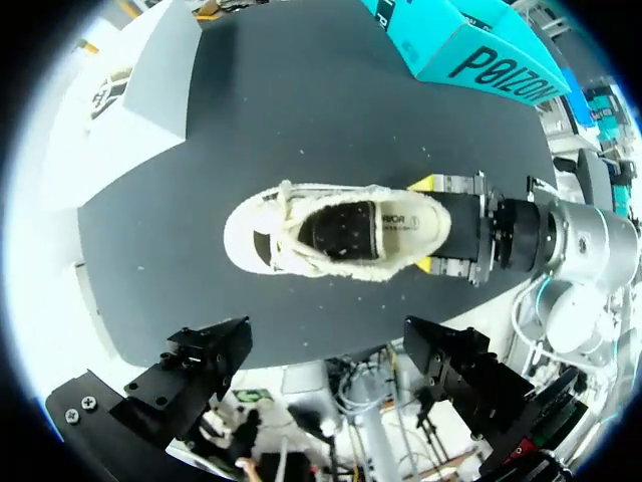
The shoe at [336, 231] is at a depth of twenty centimetres.
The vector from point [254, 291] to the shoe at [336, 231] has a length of fifteen centimetres.
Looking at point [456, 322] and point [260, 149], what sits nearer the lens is point [260, 149].
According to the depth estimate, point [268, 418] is one hundred thirteen centimetres from the camera.
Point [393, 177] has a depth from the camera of twenty-six centimetres.
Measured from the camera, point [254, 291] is twenty-seven centimetres away.
